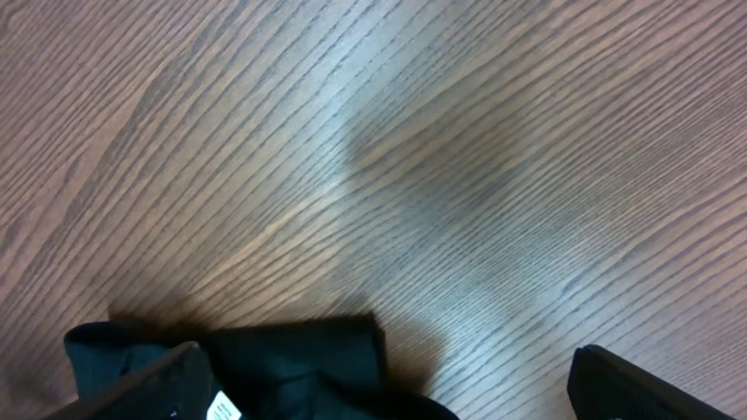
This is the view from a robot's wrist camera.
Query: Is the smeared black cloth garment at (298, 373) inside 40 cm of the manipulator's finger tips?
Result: Yes.
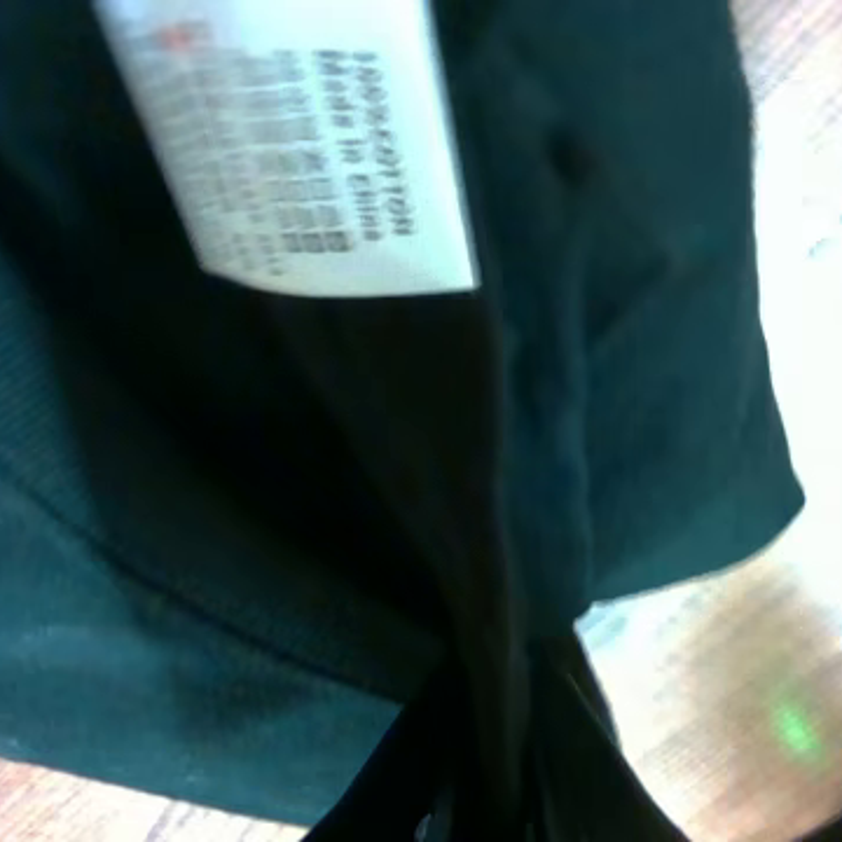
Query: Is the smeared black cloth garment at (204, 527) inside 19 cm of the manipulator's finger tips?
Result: Yes.
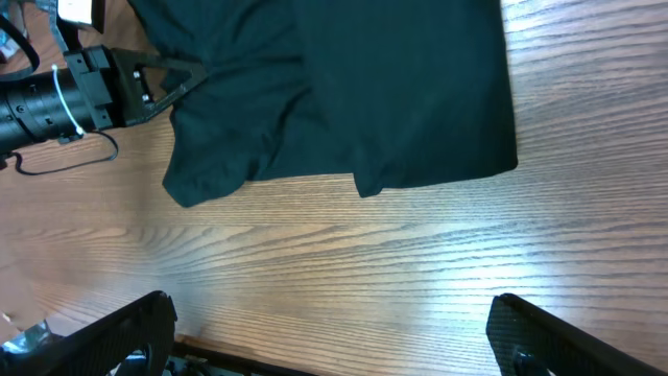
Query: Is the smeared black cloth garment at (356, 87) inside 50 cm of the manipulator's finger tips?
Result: Yes.
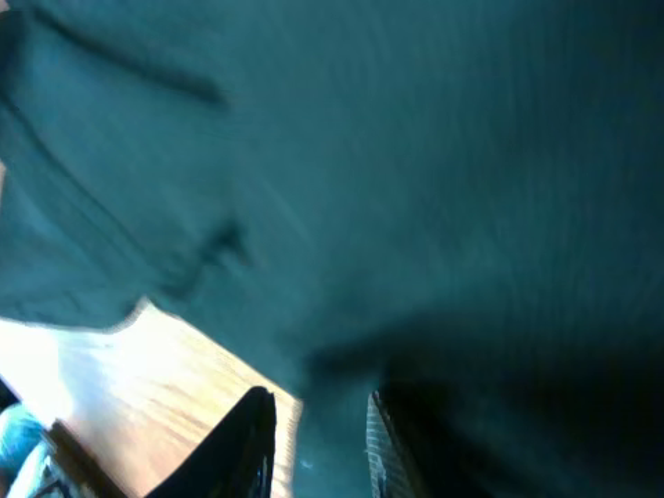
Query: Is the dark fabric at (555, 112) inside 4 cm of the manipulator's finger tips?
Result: No.
